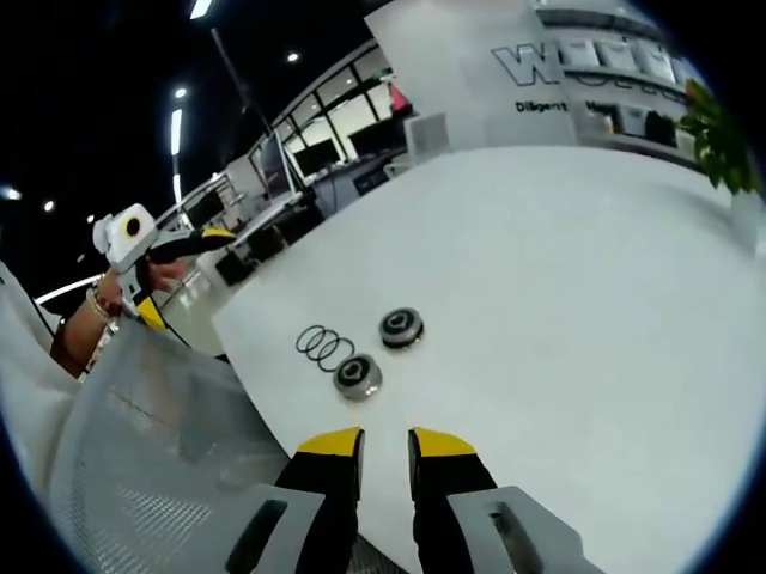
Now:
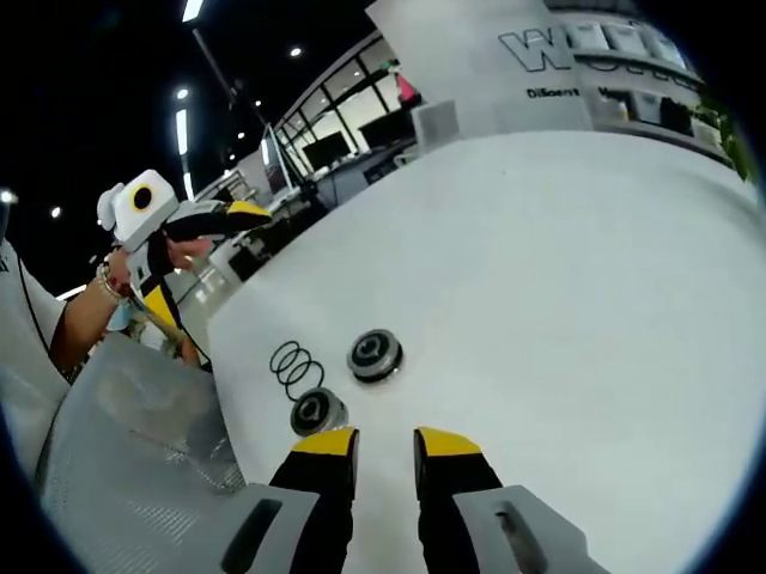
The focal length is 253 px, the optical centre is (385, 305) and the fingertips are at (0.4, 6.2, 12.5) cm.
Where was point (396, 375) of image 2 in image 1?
[418, 343]
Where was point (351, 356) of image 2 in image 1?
[382, 327]
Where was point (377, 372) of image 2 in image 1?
[404, 340]
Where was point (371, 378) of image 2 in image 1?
[400, 344]
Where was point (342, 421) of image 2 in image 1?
[379, 380]
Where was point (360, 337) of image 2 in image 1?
[388, 314]
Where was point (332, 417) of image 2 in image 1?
[373, 375]
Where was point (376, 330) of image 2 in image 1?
[401, 309]
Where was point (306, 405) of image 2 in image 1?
[348, 367]
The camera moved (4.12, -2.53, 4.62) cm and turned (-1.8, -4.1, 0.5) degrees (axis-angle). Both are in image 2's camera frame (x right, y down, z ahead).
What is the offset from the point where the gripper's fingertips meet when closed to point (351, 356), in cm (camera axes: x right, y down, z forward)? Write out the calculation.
Match in image 1: (382, 327)
Lens distortion: small
Corrected for the turn = (382, 327) rotated by (1.8, 4.1, -0.5) degrees = (400, 319)
Shift in x = 400 - 351 = 49 px
Pixels from centre = 400 - 385 = 15 px
Depth = (focal length * move right - pixels from centre * move ahead) / shift = (253 * 4.12 - 15 * 4.62) / 49 = (1042.36 - 69.3) / 49 = 973.06 / 49 = 19.9 cm
Right of the camera ≈ -2.8 cm
Down from the camera ≈ 4.1 cm
Offset = (right, down, depth) - fingertips = (-2.8, 4.1, 19.9) - (0.4, 6.2, 12.5) = (-3.2, -2.1, 7.4) cm
Between the fingers? no
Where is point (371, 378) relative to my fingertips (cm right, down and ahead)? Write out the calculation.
Match in image 1: (400, 344)
Lens distortion: small
Corrected for the turn = (400, 344) rotated by (1.8, 4.1, -0.5) degrees = (418, 336)
Shift in x = 418 - 371 = 47 px
Pixels from centre = 418 - 385 = 33 px
Depth = (focal length * move right - pixels from centre * move ahead) / shift = (253 * 4.12 - 33 * 4.62) / 47 = (1042.36 - 152.46) / 47 = 889.9 / 47 = 18.9 cm
Right of the camera ≈ -1.1 cm
Down from the camera ≈ 5.6 cm
Offset = (right, down, depth) - fingertips = (-1.1, 5.6, 18.9) - (0.4, 6.2, 12.5) = (-1.5, -0.6, 6.4) cm
Between the fingers? no
